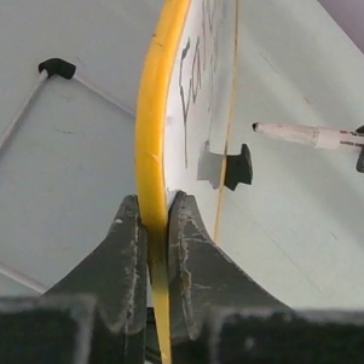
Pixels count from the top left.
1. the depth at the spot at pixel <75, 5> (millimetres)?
~398 mm.
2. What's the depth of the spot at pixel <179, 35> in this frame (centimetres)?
~13.2 cm.
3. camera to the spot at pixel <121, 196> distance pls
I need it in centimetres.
~33.4 cm.
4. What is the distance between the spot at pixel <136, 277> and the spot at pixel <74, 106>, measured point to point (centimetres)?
~27.1 cm.
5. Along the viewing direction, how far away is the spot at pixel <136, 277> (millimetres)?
~91 mm.
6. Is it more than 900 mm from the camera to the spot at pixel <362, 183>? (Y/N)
N.
